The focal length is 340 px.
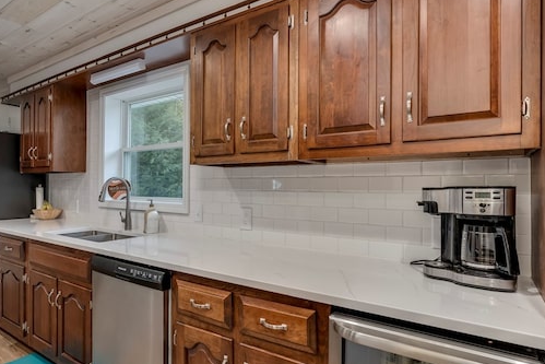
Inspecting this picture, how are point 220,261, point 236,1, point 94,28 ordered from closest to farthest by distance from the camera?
point 220,261
point 236,1
point 94,28

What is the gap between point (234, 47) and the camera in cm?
182

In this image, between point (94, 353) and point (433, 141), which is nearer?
point (433, 141)

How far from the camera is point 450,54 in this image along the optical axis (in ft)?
4.21

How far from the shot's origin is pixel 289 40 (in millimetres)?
1645

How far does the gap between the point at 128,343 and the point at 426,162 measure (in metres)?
1.74

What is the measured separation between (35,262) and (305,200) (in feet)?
6.61

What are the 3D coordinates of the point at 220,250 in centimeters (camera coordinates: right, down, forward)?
(-30, 39, 191)

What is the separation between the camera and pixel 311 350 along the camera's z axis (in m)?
1.20

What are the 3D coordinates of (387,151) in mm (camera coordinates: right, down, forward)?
(461, -122, 1412)

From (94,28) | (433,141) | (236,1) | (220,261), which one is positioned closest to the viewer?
(433,141)

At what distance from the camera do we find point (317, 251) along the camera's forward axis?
1875 mm

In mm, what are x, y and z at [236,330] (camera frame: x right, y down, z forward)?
(-151, 617, 1390)

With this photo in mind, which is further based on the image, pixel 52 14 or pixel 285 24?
pixel 52 14

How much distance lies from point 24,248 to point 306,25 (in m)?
2.55

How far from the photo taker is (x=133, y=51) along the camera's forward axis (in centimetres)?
237

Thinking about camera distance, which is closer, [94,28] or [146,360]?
[146,360]

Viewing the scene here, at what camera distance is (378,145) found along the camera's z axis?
1428mm

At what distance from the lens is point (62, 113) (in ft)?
10.1

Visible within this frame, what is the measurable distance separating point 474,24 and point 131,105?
2.80 meters

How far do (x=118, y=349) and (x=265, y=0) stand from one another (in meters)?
2.03

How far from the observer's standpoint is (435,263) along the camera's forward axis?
1.41 m

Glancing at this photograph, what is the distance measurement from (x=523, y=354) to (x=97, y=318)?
196cm
